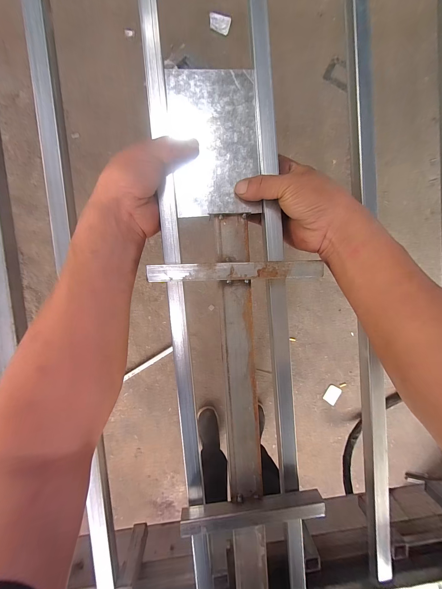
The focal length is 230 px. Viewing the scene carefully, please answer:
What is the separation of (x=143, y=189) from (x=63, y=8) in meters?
1.332

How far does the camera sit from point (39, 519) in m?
0.164

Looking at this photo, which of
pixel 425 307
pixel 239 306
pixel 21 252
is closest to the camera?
pixel 425 307

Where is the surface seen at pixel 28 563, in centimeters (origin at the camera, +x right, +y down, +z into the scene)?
(-12.1, 17.0, 14.7)

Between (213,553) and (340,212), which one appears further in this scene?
(213,553)

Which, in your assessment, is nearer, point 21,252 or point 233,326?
point 233,326

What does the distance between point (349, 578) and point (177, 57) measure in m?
1.471

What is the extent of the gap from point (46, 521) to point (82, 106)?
1.361 metres

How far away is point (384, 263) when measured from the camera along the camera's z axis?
0.218m

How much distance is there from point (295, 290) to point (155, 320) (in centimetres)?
65.9

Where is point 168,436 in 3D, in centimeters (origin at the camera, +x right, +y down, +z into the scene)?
(-24.5, 66.8, 109.9)

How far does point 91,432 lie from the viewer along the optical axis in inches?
8.73

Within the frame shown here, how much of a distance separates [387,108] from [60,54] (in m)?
1.386

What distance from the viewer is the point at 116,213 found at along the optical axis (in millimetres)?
233

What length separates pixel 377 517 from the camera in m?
0.304

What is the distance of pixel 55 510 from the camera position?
174 millimetres

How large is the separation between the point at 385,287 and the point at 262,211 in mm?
152

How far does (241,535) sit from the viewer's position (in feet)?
0.959

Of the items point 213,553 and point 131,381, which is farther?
point 131,381

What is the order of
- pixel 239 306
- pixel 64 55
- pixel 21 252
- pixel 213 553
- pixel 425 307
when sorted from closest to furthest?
pixel 425 307 → pixel 239 306 → pixel 213 553 → pixel 21 252 → pixel 64 55

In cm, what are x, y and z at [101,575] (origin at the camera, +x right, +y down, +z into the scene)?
(-14.6, 34.2, 28.3)

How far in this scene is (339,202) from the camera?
9.06 inches

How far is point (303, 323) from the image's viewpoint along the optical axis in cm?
110.4
